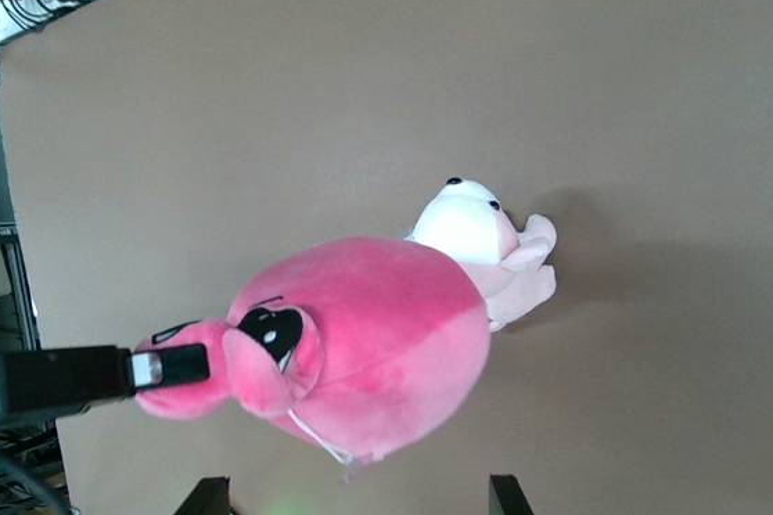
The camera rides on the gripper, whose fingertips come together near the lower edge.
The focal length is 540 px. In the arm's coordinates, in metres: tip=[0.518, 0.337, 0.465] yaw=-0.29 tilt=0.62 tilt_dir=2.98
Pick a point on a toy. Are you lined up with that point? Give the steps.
Toy: at (466, 224)
Going straight down, the gripper lands at: (643, 281)
Offset right in the image ≈ -0.122 m
Offset up in the image ≈ 0.062 m
Image right, in the arm's axes = (cos(yaw), sin(yaw)) = (cos(-0.29), sin(-0.29)) = (0.958, -0.286)
Image up, in the arm's axes = (-sin(yaw), cos(yaw)) = (0.286, 0.958)
Move = offset right × image right + offset up × image up = -0.122 × (0.958, -0.286) + 0.062 × (0.286, 0.958) = (-0.099, 0.094) m
Target = tip + move = (0.518, 0.337) + (-0.099, 0.094) = (0.419, 0.431) m
Length of the move = √((-0.099)² + 0.094²) = 0.137 m
Lined up (within 0.02 m)? 0.137 ≥ 0.02, so no
